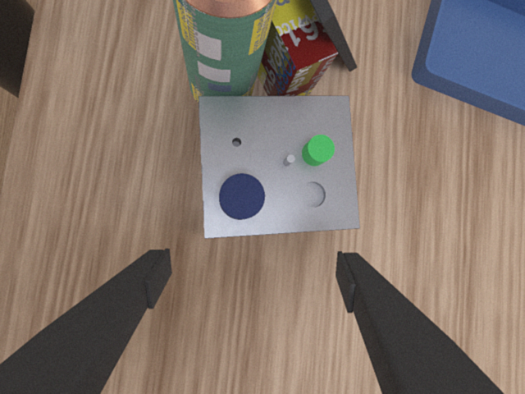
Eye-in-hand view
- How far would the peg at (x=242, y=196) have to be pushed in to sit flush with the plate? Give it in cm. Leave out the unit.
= 2.0
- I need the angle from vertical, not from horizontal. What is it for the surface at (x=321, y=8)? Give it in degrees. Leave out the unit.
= 57
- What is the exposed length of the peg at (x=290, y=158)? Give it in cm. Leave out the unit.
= 1.3
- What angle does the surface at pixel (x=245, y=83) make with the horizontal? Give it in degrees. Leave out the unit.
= 90
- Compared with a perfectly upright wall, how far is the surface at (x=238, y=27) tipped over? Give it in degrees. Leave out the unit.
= 0
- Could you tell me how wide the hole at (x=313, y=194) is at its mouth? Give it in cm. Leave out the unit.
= 1.8
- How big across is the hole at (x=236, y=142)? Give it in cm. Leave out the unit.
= 0.6
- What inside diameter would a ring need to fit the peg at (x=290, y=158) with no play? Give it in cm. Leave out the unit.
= 0.5
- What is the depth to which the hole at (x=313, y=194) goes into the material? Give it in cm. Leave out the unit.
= 0.5
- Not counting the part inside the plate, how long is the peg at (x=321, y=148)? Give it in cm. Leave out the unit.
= 1.6
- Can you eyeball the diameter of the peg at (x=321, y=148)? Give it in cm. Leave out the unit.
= 1.8
